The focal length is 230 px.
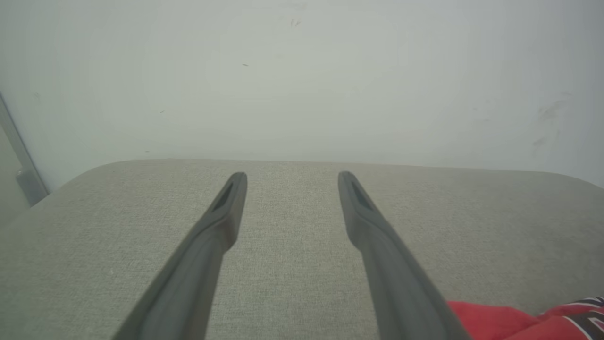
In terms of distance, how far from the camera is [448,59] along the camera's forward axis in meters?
0.538

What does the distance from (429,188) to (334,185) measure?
0.542ft

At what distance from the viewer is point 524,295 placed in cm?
22.1

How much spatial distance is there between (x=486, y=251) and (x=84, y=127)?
865 mm

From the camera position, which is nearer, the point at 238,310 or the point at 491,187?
the point at 238,310

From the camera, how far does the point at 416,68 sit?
1.789 ft

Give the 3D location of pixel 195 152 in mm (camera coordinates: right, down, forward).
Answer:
(-283, -27, 620)

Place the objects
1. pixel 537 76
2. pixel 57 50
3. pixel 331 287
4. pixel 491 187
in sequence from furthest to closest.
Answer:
pixel 537 76
pixel 57 50
pixel 491 187
pixel 331 287

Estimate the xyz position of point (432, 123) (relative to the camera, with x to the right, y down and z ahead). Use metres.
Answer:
(0.353, -0.106, 0.613)

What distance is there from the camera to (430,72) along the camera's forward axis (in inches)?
21.70

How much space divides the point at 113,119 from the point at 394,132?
72.9 centimetres

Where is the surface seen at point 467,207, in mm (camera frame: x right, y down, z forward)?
(255, 69, 347)

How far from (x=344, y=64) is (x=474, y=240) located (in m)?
0.427

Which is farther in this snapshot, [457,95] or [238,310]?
[457,95]

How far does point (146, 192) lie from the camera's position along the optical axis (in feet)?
1.113

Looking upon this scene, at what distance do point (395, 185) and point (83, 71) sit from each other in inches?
28.57

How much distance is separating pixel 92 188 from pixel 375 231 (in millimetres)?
446

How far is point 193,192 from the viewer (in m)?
0.345

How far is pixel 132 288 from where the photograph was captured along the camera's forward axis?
0.207m

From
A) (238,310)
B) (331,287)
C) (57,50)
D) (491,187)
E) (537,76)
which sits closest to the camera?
(238,310)

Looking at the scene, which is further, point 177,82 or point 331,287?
point 177,82

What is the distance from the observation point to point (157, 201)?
0.320 meters

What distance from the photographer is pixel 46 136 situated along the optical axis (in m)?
0.585
